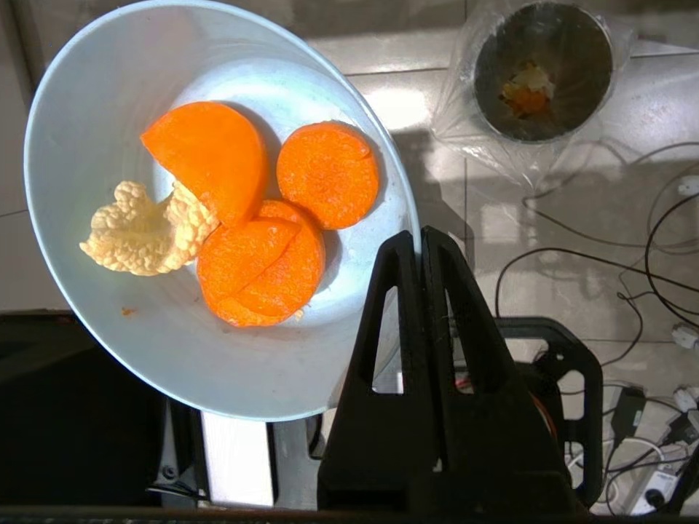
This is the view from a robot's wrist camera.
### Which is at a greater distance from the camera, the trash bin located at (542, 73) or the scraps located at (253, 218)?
For the trash bin located at (542, 73) versus the scraps located at (253, 218), the deeper object is the trash bin.

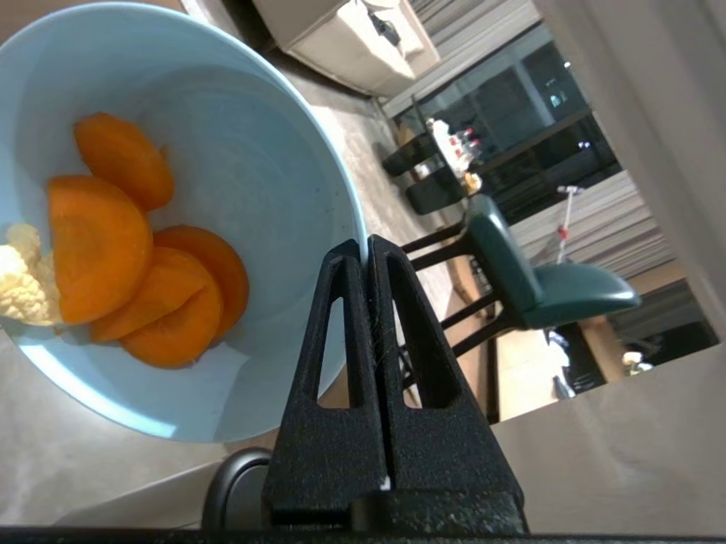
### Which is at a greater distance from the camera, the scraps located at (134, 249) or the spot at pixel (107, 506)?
For the scraps located at (134, 249) versus the spot at pixel (107, 506), the deeper object is the spot at pixel (107, 506).

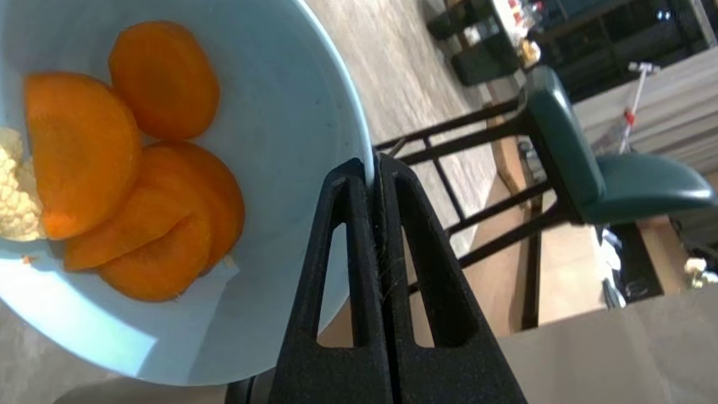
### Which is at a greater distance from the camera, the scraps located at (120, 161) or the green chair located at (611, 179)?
For the scraps located at (120, 161) versus the green chair located at (611, 179), the deeper object is the green chair.

